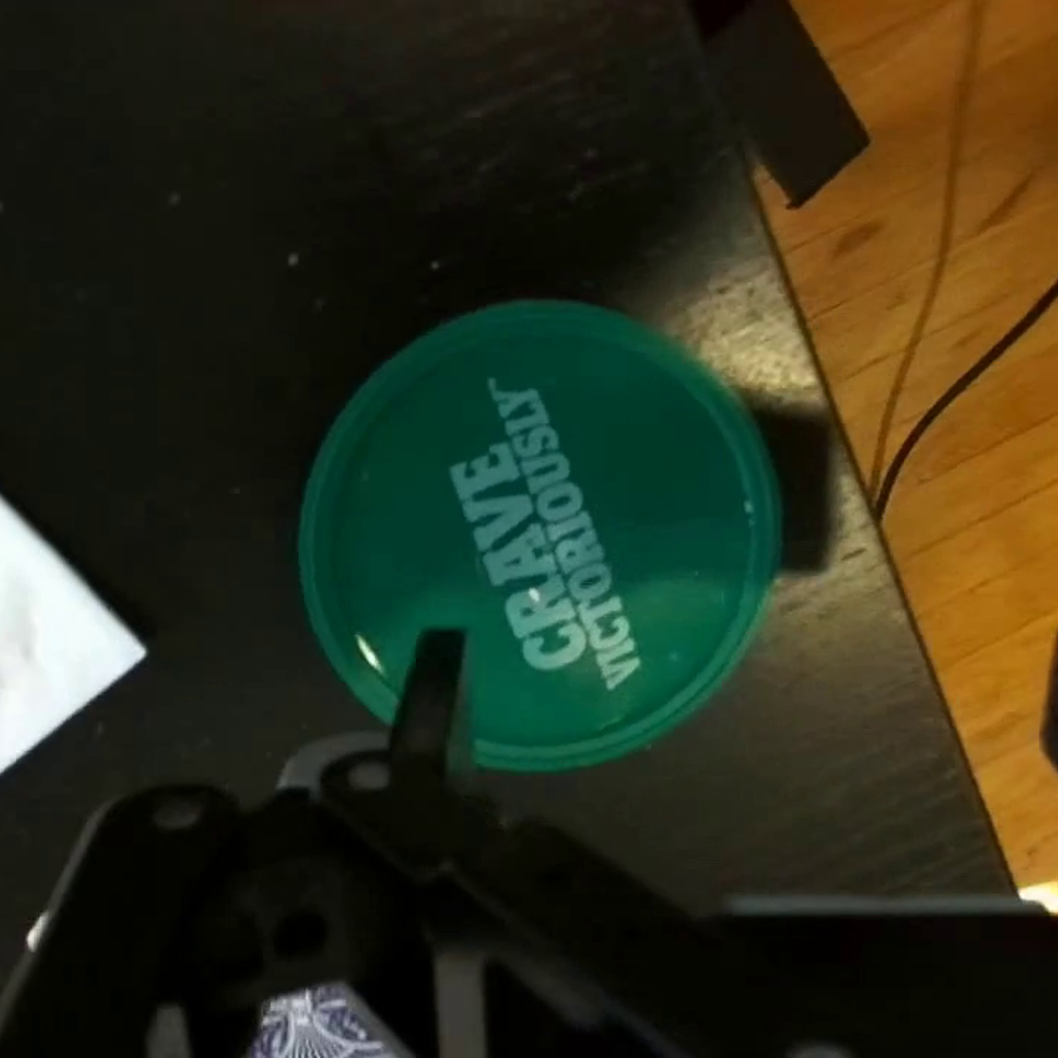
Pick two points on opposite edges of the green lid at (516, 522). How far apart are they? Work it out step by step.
Actual size ≈ 8.8 cm
Endpoints: (329, 430), (749, 638)
Apparent size = √((749 − 329)² + (638 − 430)²) = 469 px
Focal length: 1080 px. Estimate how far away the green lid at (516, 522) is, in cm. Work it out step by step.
Depth = focal length × actual size ÷ apparent size = 1080 × 8.8 ÷ 469 = 20.3 cm
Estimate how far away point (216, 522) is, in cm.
19.6
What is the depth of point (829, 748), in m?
0.225
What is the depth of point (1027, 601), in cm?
106.0
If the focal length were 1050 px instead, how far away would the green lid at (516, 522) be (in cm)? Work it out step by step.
Depth = focal length × actual size ÷ apparent size = 1050 × 8.8 ÷ 469 = 19.7 cm
